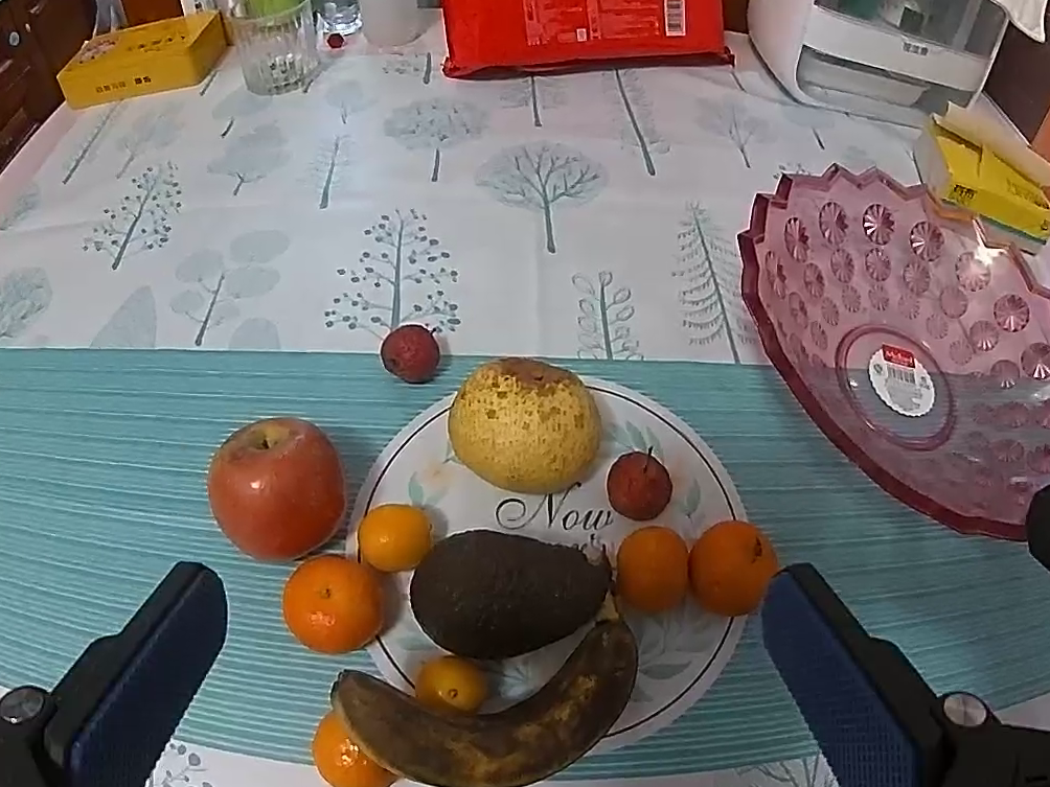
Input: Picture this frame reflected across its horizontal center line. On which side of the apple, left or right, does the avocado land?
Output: right
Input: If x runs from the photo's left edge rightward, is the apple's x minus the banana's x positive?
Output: no
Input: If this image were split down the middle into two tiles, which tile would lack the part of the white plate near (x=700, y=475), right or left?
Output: left
